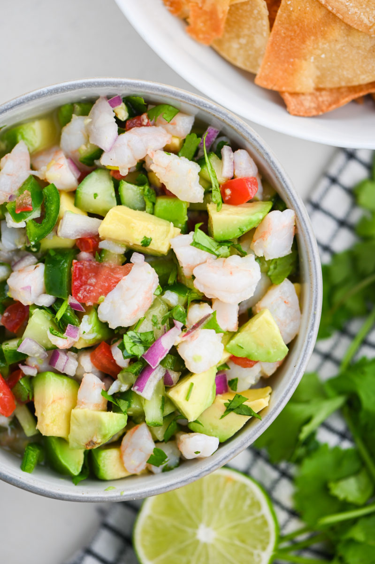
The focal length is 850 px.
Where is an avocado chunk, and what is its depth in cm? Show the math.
Position in the image: (231, 418)
Opposite edges: (195, 432), (271, 391)
Size in pixels = √((271 − 195)² + (432 − 391)²) = 86 px
Actual size ≈ 2.8 cm
Distance = focal length × actual size ÷ size in pixels = 850 × 2.8 ÷ 86 = 27.7 cm
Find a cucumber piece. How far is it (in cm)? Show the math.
Position in the image: (96, 192)
Opposite edges: (90, 212), (103, 169)
Size in pixels = √((103 − 90)² + (212 − 169)²) = 45 px
Actual size ≈ 1.4 cm
Distance = focal length × actual size ÷ size in pixels = 850 × 1.4 ÷ 45 = 26.4 cm
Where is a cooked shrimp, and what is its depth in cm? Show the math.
Position in the image: (130, 296)
Opposite edges: (109, 325), (152, 267)
Size in pixels = √((152 − 109)² + (325 − 267)²) = 72 px
Actual size ≈ 2.2 cm
Distance = focal length × actual size ÷ size in pixels = 850 × 2.2 ÷ 72 = 26.0 cm
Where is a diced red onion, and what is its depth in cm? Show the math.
Position in the image: (162, 346)
Opposite edges: (148, 363), (181, 323)
Size in pixels = √((181 − 148)² + (363 − 323)²) = 52 px
Actual size ≈ 1.6 cm
Distance = focal length × actual size ÷ size in pixels = 850 × 1.6 ÷ 52 = 26.2 cm
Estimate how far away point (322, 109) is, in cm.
29.8
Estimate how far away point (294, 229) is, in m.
0.28
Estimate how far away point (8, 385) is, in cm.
28.3
